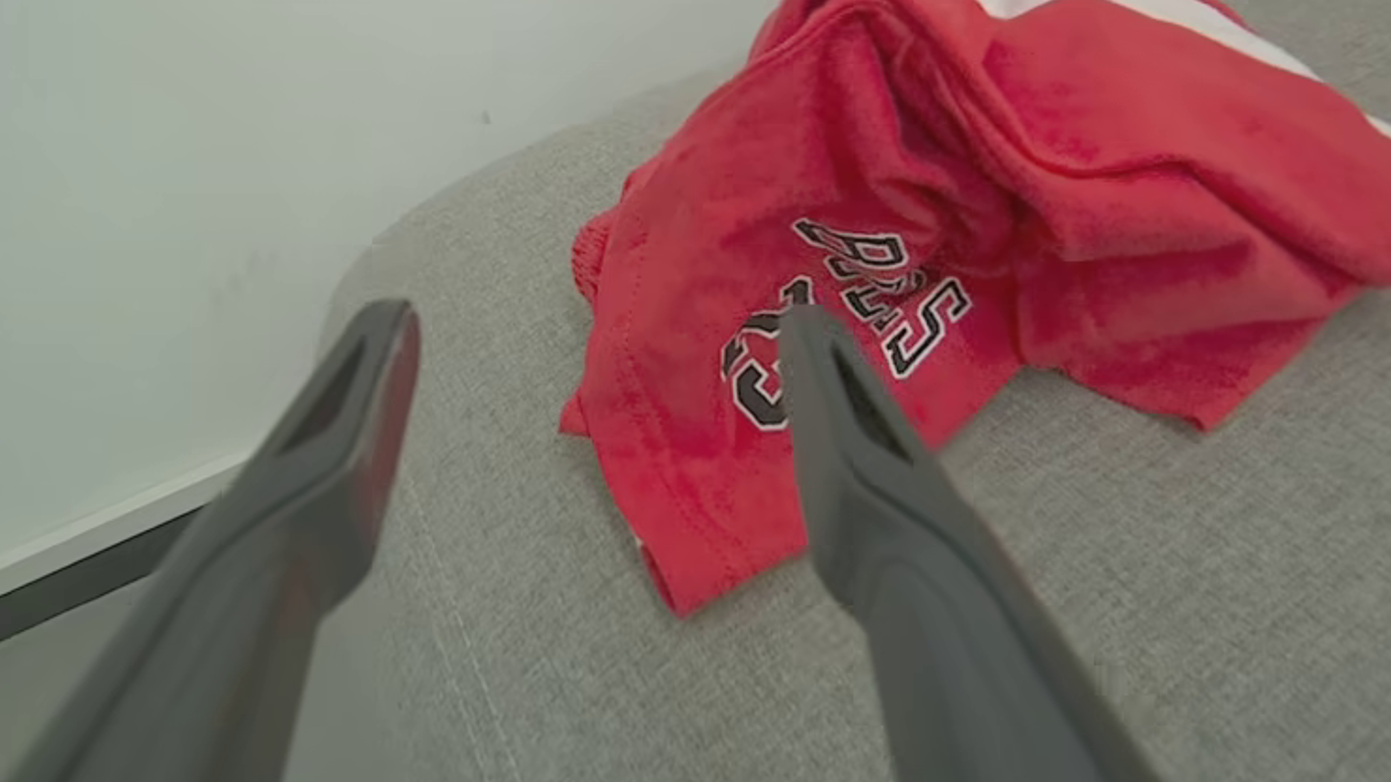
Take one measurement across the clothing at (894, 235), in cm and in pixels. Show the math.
Actual span ≈ 17.1 cm
Edge pixels: (588, 344), (1322, 84)
Span in pixels = √((1322 - 588)² + (344 - 84)²) = 779 px
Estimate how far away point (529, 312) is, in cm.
29.1
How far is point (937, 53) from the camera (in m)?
0.170
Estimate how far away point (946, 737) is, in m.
0.063
